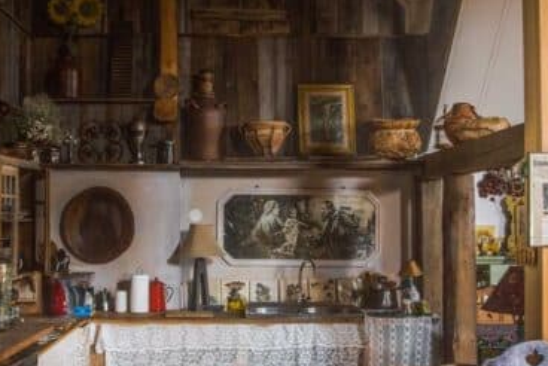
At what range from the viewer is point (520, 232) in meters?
6.85

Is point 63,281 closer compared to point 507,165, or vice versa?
point 507,165

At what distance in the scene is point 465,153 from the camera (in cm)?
500

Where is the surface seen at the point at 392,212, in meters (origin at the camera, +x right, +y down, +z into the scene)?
(1.18, 0.30, 6.54)

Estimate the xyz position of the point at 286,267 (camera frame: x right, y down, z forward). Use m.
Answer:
(0.12, 0.85, 6.45)

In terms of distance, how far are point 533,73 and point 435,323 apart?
111 inches

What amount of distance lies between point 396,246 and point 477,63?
75.2 inches

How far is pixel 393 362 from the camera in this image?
566 cm

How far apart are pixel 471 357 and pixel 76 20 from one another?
16.0ft

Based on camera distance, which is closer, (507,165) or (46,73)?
(507,165)

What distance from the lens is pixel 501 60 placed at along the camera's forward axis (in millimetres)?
6218

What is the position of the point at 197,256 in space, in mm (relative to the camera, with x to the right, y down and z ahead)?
(-712, 682, 5891)

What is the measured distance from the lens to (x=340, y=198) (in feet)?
21.4

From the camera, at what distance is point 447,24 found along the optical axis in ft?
19.9

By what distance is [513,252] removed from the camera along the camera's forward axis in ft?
22.4

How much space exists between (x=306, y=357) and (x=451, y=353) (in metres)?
1.30

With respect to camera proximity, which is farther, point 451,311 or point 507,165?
point 451,311

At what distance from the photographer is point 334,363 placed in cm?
571

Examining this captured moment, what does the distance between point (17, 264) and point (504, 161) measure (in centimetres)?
400

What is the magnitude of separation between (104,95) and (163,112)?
0.63m

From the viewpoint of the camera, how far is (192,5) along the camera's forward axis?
21.4 ft
